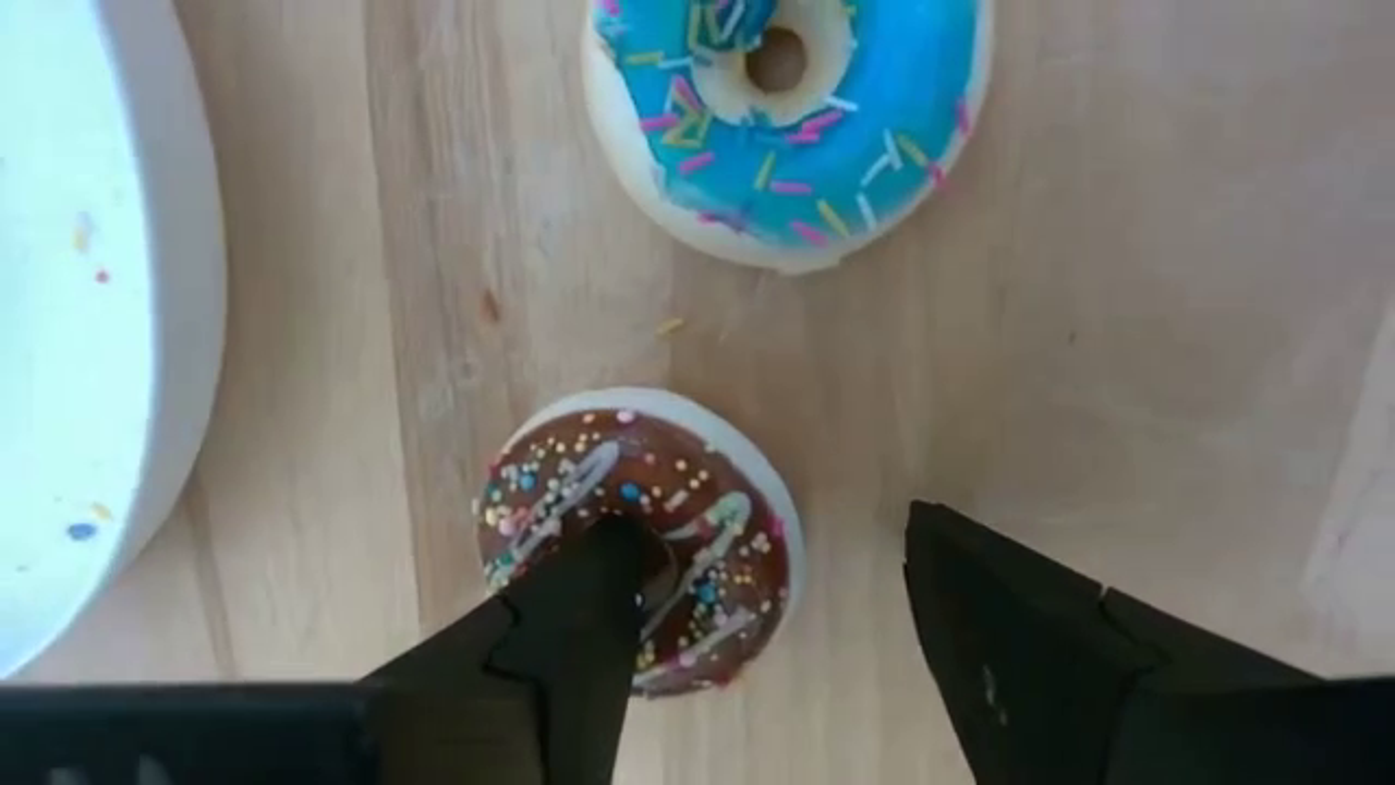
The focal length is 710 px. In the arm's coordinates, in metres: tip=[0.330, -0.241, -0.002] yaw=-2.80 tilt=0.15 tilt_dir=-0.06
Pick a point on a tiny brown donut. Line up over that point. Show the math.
Tiny brown donut: pixel (681, 506)
Spot straight below the gripper: (768, 523)
Offset right in the picture: about -0.012 m
Offset up in the picture: about 0.009 m
Picture right, in the arm's axes = (cos(yaw), sin(yaw)) = (cos(-2.80), sin(-2.80)) = (-0.942, -0.335)
Picture up, in the arm's axes = (-sin(yaw), cos(yaw)) = (0.335, -0.942)
Move = offset right * picture right + offset up * picture up = -0.012 * (-0.942, -0.335) + 0.009 * (0.335, -0.942) = (0.014, -0.004) m
New position = tip + move = (0.330, -0.241) + (0.014, -0.004) = (0.344, -0.245) m
Distance to move = sqrt(0.014^2 + (-0.004)^2) = 0.015 m
Lined up before the move (within 0.02 m)? 0.015 < 0.02, so yes
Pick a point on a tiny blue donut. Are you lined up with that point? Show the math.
Tiny blue donut: pixel (875, 110)
Spot straight below the gripper: (768, 523)
Offset right in the picture: about 0.011 m
Offset up in the picture: about 0.059 m
Picture right, in the arm's axes = (cos(yaw), sin(yaw)) = (cos(-2.80), sin(-2.80)) = (-0.942, -0.335)
Picture up, in the arm's axes = (-sin(yaw), cos(yaw)) = (0.335, -0.942)
Move = offset right * picture right + offset up * picture up = 0.011 * (-0.942, -0.335) + 0.059 * (0.335, -0.942) = (0.009, -0.059) m
New position = tip + move = (0.330, -0.241) + (0.009, -0.059) = (0.339, -0.300) m
Distance to move = sqrt(0.009^2 + (-0.059)^2) = 0.060 m
Lined up (within 0.02 m)? 0.060 >= 0.02, so no
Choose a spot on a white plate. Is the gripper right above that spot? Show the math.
White plate: pixel (90, 328)
Spot straight below the gripper: (768, 523)
Offset right in the picture: about -0.123 m
Offset up in the picture: about 0.027 m
Picture right, in the arm's axes = (cos(yaw), sin(yaw)) = (cos(-2.80), sin(-2.80)) = (-0.942, -0.335)
Picture up, in the arm's axes = (-sin(yaw), cos(yaw)) = (0.335, -0.942)
Move = offset right * picture right + offset up * picture up = -0.123 * (-0.942, -0.335) + 0.027 * (0.335, -0.942) = (0.125, 0.016) m
New position = tip + move = (0.330, -0.241) + (0.125, 0.016) = (0.455, -0.225) m
Distance to move = sqrt(0.125^2 + 0.016^2) = 0.126 m
Lined up (within 0.02 m)? 0.126 >= 0.02, so no
